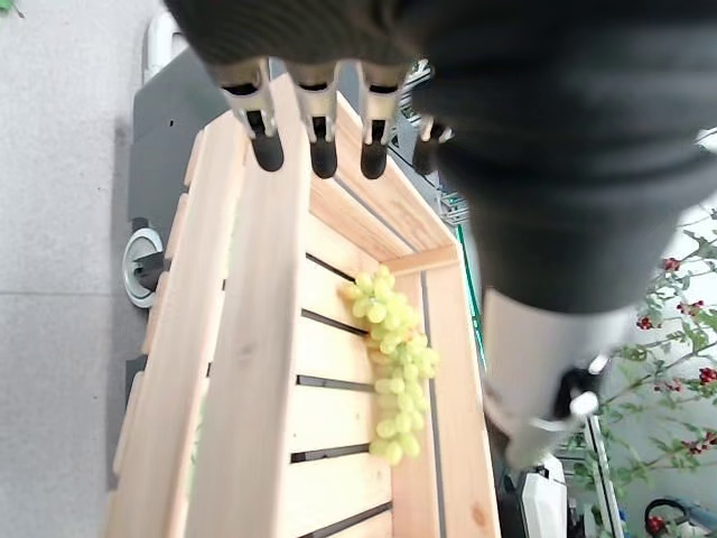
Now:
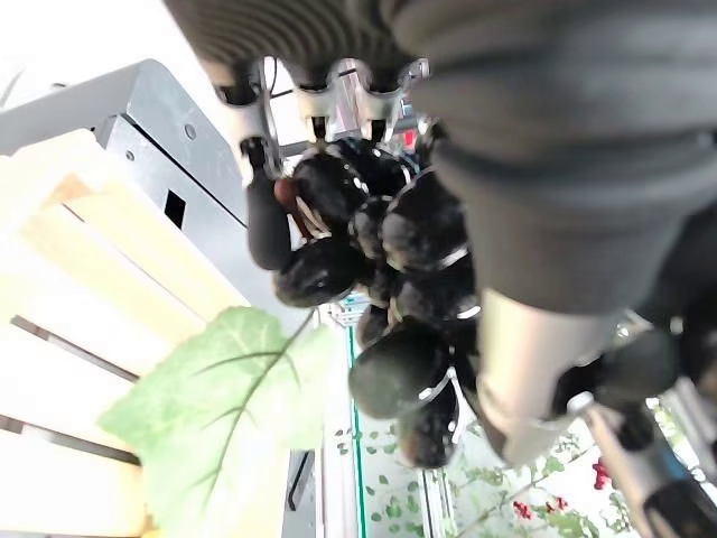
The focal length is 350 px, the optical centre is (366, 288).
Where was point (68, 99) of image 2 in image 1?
hidden
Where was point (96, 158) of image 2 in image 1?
hidden
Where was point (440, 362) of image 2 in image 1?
moved
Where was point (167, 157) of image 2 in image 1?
hidden
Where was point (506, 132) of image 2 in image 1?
on the gripper
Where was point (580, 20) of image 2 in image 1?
on the gripper
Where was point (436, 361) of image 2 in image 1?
moved
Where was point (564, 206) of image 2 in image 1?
on the gripper
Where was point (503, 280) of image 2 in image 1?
on the gripper
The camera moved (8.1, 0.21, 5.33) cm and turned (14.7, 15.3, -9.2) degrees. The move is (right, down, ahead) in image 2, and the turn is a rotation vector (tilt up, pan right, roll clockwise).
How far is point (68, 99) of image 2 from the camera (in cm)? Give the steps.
Match in image 1: hidden, so can't triangulate
Depth ≈ 47.3 cm
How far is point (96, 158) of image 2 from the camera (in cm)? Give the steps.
Match in image 1: hidden, so can't triangulate
Depth ≈ 22.0 cm
